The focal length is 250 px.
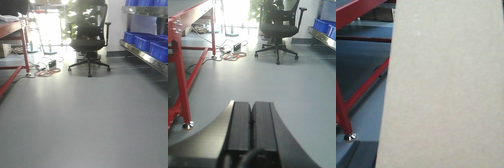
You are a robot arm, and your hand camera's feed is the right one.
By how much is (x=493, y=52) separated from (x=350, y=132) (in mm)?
1686

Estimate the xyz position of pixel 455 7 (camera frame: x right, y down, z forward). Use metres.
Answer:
(0.014, -0.030, 0.099)

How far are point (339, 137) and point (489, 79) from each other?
68.97 inches

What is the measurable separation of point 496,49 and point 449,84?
0.073 feet

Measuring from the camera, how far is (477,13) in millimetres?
98

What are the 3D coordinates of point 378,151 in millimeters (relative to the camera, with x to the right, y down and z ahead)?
(-14, 23, 86)

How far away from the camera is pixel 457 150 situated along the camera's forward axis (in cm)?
8.2

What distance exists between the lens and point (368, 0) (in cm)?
172.6

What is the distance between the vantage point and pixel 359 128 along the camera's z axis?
1761mm

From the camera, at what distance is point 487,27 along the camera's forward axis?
0.096 m

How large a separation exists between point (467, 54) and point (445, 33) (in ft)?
0.039

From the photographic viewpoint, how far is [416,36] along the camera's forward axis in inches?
3.80

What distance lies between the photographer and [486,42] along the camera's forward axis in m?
0.093

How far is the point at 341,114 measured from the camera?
1574 mm

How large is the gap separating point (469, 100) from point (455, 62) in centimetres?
1.5

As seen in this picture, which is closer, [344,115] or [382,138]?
[382,138]

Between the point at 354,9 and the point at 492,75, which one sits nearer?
the point at 492,75

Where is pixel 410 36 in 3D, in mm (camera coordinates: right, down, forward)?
(-4, -18, 97)

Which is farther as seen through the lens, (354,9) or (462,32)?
(354,9)

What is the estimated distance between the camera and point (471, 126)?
8.4 cm

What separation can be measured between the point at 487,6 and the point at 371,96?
6.663ft
